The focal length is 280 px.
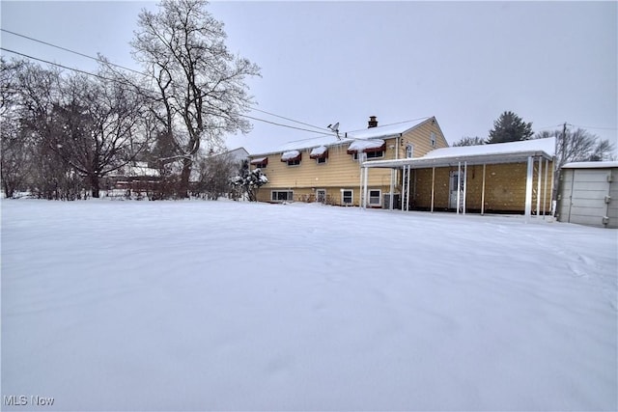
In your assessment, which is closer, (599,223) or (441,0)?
(599,223)

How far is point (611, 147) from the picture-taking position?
24.1 meters

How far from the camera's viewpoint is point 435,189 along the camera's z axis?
45.6 ft

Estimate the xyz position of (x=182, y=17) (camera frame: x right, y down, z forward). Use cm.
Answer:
(-678, -1006, 1469)

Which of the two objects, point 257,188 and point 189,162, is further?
point 257,188

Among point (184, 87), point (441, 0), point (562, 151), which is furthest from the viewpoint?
point (562, 151)

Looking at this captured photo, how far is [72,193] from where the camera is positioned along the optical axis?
11766mm

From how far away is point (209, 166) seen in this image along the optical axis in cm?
1515

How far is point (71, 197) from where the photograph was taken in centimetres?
1172

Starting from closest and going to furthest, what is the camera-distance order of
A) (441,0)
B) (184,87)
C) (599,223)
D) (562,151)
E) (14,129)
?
(599,223) < (14,129) < (184,87) < (441,0) < (562,151)

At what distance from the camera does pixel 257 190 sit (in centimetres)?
2045

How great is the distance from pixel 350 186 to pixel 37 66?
15.6m

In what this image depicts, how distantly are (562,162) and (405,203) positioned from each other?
843 inches

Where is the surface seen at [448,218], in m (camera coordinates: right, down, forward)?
(4.34, 0.39, 8.56)

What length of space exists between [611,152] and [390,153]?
2436cm

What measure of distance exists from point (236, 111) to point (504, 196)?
14.2 meters

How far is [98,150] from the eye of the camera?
1196 cm

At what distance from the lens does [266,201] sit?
68.2 ft

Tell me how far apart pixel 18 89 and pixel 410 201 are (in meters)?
18.6

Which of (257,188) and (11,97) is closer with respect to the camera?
(11,97)

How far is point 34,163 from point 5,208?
607 centimetres

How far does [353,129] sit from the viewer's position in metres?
19.7

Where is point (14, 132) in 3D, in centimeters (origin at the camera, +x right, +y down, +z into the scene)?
(-1250, -312, 1169)
